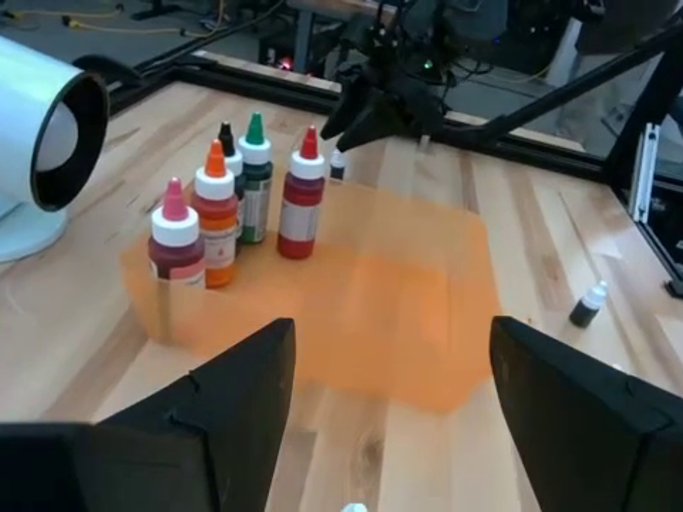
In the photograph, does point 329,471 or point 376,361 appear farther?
point 376,361

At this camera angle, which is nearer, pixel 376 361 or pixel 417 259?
pixel 376 361

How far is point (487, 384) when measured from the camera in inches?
13.70

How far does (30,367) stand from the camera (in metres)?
0.291

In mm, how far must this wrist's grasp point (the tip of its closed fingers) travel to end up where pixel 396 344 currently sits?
180

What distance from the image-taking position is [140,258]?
29.5cm

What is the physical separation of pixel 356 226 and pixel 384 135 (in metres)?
0.133

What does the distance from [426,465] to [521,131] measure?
0.717 meters

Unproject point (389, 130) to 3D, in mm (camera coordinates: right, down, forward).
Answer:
(53, -140, 512)

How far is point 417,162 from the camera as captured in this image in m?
0.669

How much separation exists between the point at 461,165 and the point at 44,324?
0.565m

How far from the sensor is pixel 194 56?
32.30 inches

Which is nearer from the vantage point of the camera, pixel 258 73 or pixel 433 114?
pixel 433 114

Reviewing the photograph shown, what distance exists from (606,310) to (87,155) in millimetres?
501

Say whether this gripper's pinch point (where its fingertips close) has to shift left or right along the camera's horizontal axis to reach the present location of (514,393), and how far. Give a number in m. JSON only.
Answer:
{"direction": "right", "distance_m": 0.021}

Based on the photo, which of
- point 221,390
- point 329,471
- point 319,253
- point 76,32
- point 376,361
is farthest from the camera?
point 76,32

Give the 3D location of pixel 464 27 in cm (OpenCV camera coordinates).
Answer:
(12.1, -22.4, 44.9)

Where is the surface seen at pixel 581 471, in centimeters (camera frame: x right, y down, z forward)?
(3.7, 3.3, 6.9)

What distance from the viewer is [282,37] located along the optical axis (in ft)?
9.728

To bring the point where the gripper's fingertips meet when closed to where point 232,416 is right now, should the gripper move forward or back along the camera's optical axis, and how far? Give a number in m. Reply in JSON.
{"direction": "back", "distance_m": 0.041}

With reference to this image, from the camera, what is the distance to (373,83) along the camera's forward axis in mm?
523

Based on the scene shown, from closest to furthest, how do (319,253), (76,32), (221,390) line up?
1. (221,390)
2. (319,253)
3. (76,32)

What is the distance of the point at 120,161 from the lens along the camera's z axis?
51.7cm

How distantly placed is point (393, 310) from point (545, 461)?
31.7 centimetres

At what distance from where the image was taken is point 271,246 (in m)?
0.437

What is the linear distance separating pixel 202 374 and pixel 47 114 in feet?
0.980

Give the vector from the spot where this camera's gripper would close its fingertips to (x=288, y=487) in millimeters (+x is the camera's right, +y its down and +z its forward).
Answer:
(-43, 111, 150)
